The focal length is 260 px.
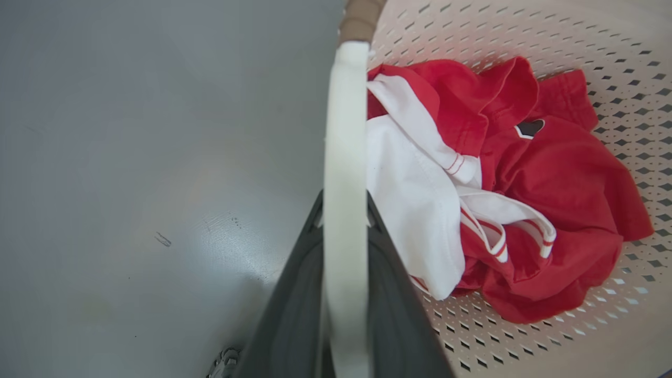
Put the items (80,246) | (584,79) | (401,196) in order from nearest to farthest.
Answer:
(401,196)
(584,79)
(80,246)

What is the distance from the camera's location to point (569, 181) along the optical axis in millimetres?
214

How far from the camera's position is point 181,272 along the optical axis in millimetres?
273

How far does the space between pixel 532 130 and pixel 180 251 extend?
0.362 metres

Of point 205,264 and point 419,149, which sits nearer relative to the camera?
point 419,149

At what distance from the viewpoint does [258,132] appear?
25.5cm

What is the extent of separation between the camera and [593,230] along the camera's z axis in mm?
198

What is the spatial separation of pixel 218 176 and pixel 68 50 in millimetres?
161

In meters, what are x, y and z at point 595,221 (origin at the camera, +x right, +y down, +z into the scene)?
(0.217, 0.035, 0.201)

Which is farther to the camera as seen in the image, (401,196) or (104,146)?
(104,146)

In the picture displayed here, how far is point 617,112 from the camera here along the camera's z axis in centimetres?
21.3

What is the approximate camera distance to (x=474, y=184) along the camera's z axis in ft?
0.650

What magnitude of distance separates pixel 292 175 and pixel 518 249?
8.24 inches

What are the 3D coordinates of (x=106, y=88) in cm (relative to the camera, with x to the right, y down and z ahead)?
(-20.0, -8.1, 21.7)

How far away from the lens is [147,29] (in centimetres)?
21.3

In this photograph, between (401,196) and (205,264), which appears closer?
(401,196)

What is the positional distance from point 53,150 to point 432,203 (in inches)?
12.88

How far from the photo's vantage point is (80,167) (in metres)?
0.227

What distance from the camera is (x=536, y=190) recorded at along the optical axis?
22.2 centimetres

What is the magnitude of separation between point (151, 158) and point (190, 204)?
5.6 cm

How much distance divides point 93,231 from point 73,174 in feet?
0.193

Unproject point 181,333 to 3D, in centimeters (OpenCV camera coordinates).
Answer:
(-17.2, 17.3, 28.1)

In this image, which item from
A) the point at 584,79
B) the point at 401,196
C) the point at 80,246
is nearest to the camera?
the point at 401,196
